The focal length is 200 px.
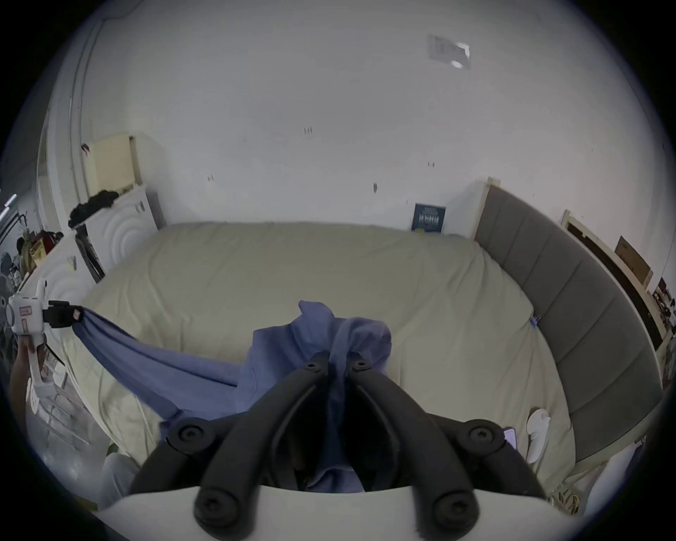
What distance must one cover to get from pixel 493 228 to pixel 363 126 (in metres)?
0.773

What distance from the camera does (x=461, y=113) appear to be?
0.646 metres

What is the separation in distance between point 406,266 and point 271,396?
2.267ft

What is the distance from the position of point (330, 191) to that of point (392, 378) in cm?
90.7

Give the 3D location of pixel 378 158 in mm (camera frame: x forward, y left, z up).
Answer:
(866, -197, 547)

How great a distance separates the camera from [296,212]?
108.3cm

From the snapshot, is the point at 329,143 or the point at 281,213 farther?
the point at 281,213

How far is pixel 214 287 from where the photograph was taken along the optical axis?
0.593 m

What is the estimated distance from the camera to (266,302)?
1.825ft

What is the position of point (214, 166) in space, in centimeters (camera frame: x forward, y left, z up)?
(94.1, 73.6, 62.5)

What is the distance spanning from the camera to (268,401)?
63 mm

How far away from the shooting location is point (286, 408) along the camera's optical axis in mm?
59

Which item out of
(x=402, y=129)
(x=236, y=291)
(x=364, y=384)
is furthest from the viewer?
(x=402, y=129)

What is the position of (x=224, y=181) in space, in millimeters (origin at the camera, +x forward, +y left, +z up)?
(998, 679, 534)

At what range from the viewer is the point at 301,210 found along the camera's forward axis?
3.525 feet

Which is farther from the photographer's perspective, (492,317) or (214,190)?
(214,190)

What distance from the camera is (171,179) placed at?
0.991 meters

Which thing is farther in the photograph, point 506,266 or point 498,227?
point 498,227

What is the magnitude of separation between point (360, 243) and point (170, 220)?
4.898 feet

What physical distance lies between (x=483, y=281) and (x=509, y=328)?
8.65 inches

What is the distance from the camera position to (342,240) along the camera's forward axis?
858 millimetres

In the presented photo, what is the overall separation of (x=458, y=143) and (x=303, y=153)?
2.588 ft

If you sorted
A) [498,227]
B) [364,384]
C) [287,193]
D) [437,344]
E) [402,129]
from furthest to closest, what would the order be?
[287,193] > [402,129] > [498,227] > [437,344] > [364,384]
